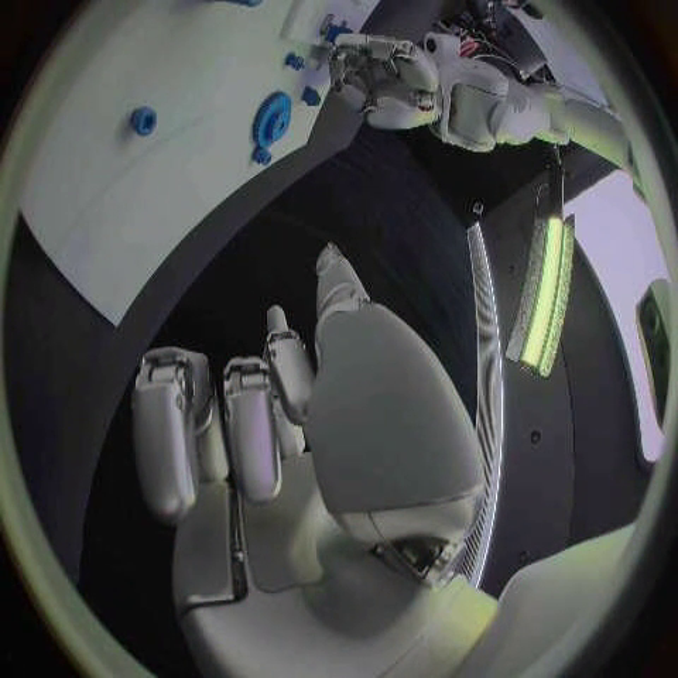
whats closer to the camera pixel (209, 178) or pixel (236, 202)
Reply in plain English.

That would be pixel (209, 178).

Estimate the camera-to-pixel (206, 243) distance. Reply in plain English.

Its depth is about 23.7 centimeters.

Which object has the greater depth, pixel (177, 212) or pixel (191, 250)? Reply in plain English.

I think pixel (191, 250).

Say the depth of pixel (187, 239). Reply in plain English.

It's about 18.3 centimeters away.

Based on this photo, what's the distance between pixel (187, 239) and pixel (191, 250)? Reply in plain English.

About 2.7 centimeters.

